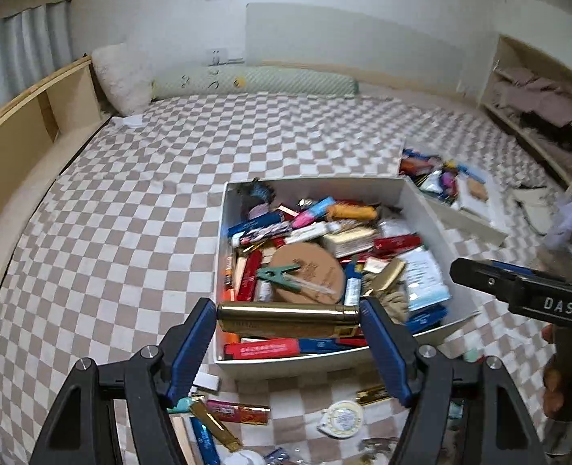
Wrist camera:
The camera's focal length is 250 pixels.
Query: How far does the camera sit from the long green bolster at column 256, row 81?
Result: approx. 888 mm
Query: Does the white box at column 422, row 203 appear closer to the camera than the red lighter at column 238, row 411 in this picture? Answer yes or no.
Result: no
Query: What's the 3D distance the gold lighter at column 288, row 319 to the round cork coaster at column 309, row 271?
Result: approx. 182 mm
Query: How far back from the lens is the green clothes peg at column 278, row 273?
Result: approx. 268 mm
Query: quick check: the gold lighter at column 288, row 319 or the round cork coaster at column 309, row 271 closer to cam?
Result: the gold lighter
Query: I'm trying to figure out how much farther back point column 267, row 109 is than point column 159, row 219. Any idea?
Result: approx. 345 mm
